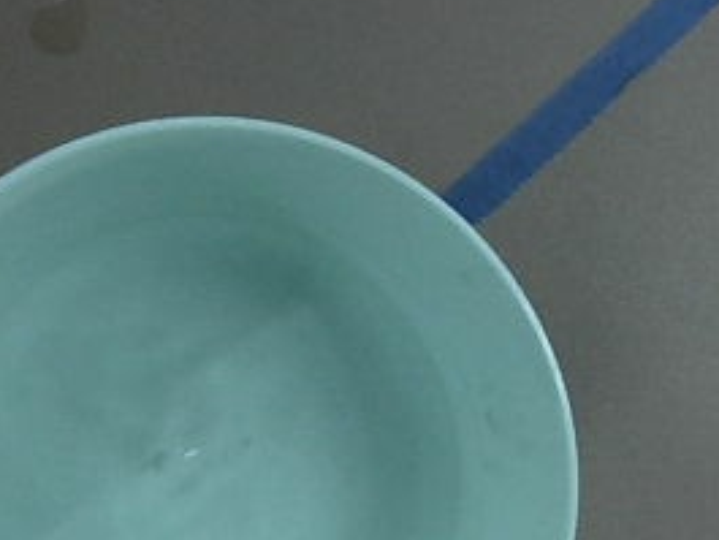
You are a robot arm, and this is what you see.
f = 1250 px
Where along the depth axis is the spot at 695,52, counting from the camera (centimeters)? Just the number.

27.1

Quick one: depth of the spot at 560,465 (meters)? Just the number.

0.209

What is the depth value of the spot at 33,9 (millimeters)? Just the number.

246

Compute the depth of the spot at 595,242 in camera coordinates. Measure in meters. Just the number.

0.262

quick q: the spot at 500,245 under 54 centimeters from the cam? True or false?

true

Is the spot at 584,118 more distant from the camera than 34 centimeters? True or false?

false

